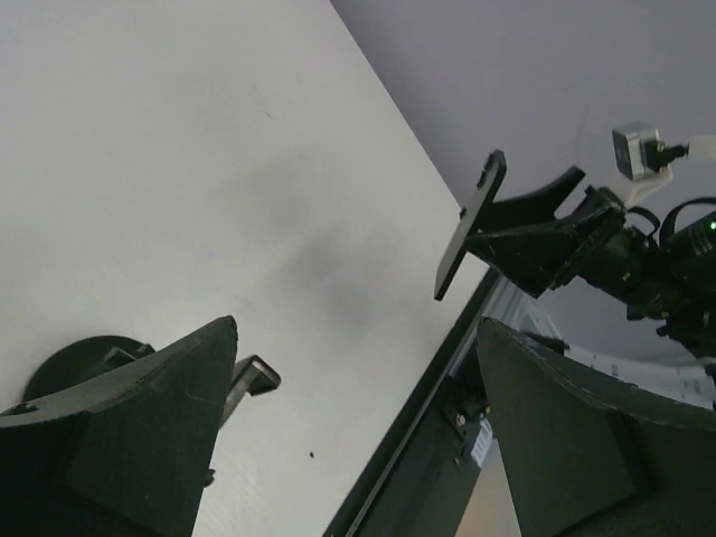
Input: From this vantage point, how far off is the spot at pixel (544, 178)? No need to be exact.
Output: 0.77 meters
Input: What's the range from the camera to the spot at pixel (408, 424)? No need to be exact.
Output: 0.58 meters
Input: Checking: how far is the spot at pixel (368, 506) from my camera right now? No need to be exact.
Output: 0.50 meters
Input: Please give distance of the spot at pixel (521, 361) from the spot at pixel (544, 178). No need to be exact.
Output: 0.75 meters
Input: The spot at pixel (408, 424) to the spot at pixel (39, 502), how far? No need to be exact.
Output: 0.56 meters
